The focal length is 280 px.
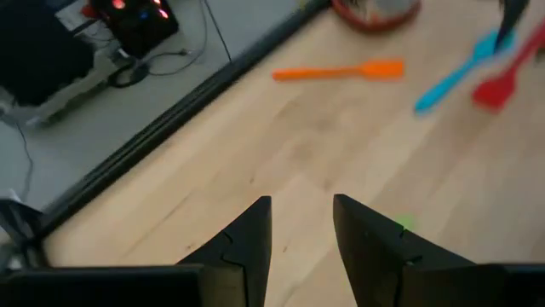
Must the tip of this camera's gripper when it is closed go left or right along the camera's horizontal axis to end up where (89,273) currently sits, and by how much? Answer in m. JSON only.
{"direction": "left", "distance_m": 0.034}

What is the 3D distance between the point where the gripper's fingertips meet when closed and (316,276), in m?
0.215

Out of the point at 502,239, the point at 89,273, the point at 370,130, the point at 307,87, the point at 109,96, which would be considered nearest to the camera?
the point at 89,273

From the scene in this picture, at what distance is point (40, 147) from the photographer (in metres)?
1.806

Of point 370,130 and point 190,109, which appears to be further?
point 190,109

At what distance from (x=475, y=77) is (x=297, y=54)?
28.1cm

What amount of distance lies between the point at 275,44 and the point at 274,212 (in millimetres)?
327

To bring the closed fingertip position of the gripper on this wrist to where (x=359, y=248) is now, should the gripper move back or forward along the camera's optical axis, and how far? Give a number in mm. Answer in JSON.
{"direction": "back", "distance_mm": 29}

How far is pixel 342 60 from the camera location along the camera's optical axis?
1.543 feet

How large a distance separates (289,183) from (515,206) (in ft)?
0.819

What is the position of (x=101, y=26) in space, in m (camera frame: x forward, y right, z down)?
(1.865, -1.183, -0.889)

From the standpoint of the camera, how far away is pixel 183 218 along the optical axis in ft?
1.179

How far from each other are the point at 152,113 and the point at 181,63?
0.478 meters

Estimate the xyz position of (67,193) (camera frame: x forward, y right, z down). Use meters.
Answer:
(0.400, -0.304, 0.054)

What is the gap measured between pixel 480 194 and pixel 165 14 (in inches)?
92.44

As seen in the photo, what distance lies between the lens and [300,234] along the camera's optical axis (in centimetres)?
32.0

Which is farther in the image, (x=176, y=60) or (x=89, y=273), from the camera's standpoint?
(x=176, y=60)

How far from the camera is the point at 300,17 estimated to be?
53.3cm

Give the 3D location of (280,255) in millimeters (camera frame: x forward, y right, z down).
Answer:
(311, 7, 112)

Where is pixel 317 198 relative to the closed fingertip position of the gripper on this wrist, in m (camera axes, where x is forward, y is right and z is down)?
(0.231, 0.042, 0.033)

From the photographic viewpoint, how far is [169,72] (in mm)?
1993

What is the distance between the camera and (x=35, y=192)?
1599 mm

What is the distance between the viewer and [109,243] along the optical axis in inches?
14.14

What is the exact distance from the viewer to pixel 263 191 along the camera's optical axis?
1.182 feet

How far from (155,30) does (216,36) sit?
0.460 m

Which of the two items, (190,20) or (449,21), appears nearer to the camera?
(449,21)

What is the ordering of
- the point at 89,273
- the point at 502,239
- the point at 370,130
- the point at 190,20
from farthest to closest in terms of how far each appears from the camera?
1. the point at 190,20
2. the point at 370,130
3. the point at 502,239
4. the point at 89,273
